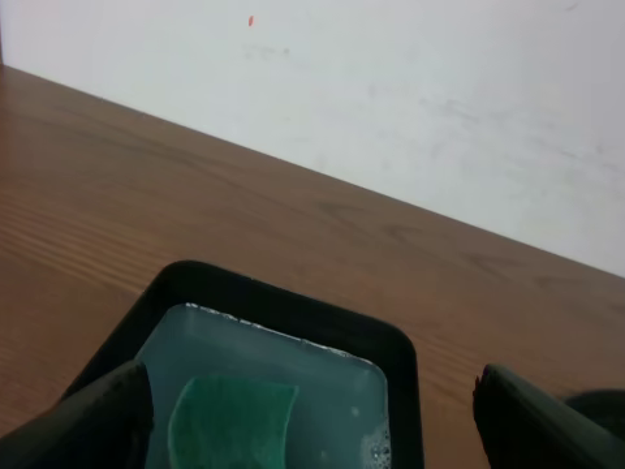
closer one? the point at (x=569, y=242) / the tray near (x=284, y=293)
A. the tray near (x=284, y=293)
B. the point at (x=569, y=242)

A

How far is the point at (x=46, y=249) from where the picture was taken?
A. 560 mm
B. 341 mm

B

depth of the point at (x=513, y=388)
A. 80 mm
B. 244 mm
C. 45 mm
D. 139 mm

A

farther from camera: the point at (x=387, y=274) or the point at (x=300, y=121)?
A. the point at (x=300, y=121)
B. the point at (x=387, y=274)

A

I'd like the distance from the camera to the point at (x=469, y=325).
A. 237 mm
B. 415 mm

B

